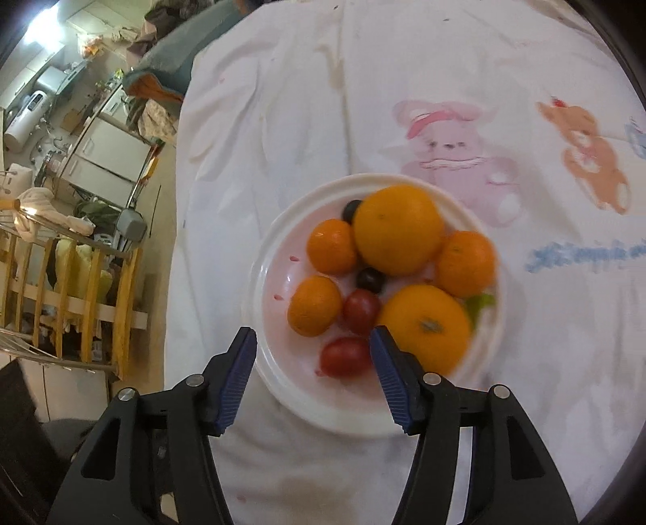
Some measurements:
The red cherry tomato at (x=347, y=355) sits 6.3 in from the camera.
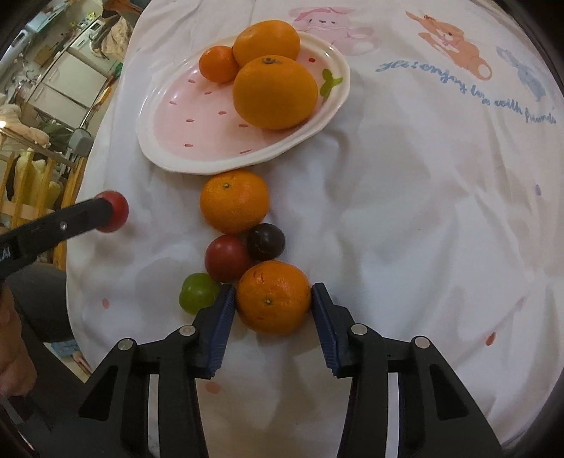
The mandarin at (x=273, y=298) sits 4.1 in from the camera.
